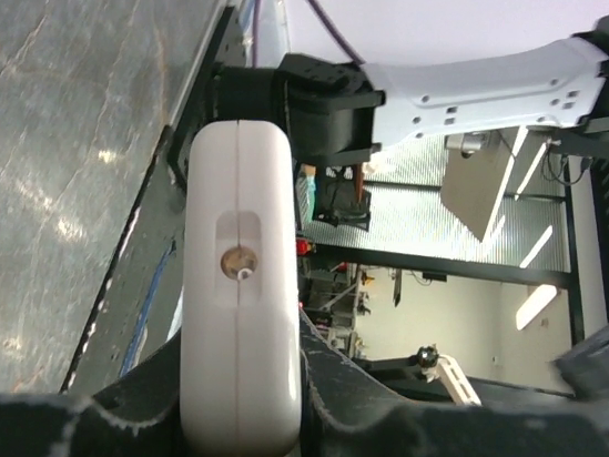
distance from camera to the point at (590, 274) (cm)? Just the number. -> 417.3
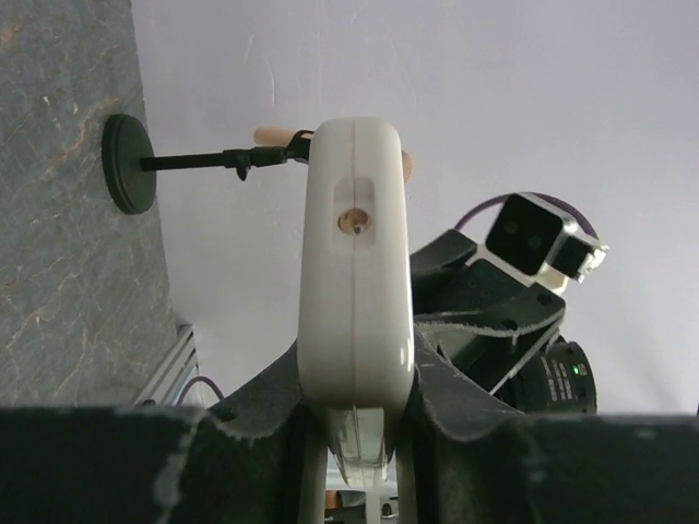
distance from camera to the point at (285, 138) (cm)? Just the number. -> 58.4
